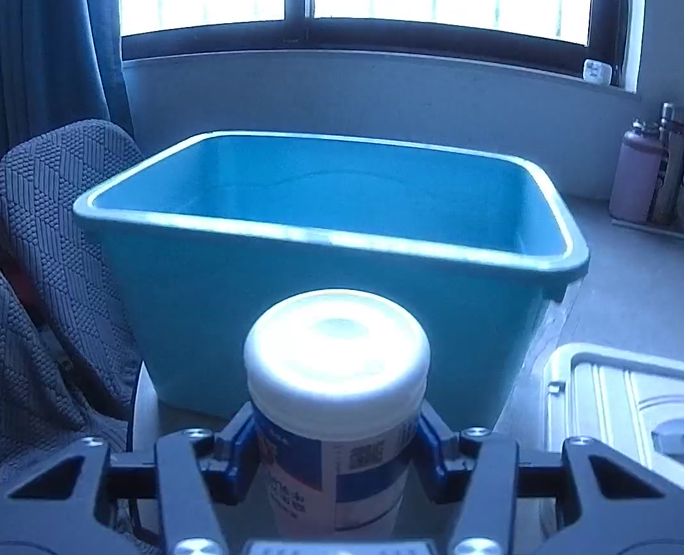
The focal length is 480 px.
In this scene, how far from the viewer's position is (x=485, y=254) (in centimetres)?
22.8

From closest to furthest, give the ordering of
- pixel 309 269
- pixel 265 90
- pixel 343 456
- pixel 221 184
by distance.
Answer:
pixel 343 456, pixel 309 269, pixel 221 184, pixel 265 90

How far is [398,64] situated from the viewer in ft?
2.951

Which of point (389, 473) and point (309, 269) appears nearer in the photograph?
point (389, 473)

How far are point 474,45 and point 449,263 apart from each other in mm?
941

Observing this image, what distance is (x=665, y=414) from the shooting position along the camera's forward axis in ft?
1.140

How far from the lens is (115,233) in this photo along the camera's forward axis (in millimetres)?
275

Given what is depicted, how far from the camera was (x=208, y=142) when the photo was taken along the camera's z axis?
1.439 ft

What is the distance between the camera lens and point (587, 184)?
89.2cm

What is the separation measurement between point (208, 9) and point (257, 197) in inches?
35.76

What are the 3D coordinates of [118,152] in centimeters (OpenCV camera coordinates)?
(-47.8, -27.4, 92.6)

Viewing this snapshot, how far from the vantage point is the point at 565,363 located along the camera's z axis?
1.331 feet

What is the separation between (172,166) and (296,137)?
119mm

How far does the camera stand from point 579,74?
89.0cm

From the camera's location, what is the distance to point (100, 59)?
95.1 cm

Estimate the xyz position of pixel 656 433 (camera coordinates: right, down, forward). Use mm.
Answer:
(269, 130, 329)

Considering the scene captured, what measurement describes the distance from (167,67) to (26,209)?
513 millimetres

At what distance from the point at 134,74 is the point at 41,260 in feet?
1.892

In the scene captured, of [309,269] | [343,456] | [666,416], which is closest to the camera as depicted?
[343,456]

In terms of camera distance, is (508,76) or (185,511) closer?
(185,511)

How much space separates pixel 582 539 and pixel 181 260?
259mm

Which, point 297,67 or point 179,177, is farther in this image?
point 297,67

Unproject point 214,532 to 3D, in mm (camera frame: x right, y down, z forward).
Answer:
(-18, 36, 59)
